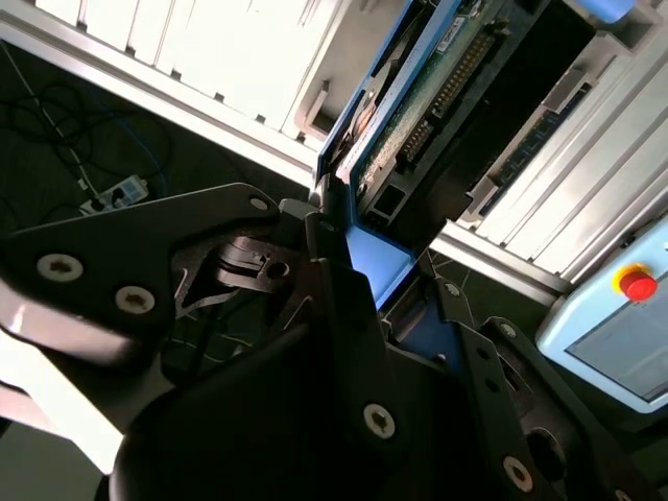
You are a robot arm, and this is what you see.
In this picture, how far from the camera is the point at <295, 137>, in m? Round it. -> About 0.38m.
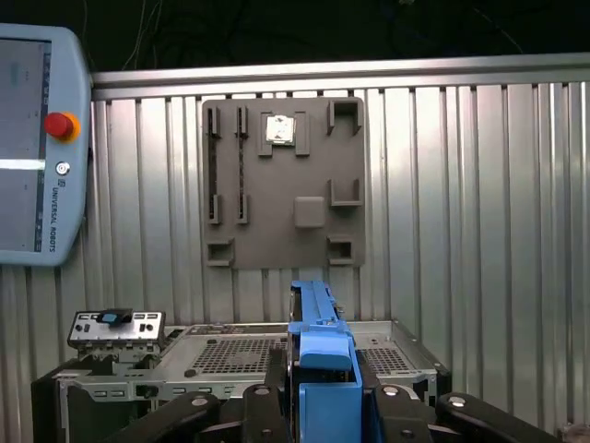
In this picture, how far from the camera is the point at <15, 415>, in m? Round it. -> About 0.49m.
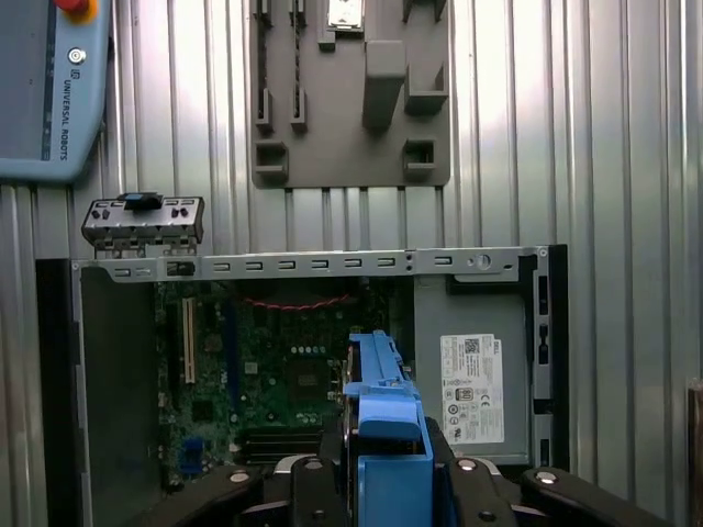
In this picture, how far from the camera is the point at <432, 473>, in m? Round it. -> About 0.12m.
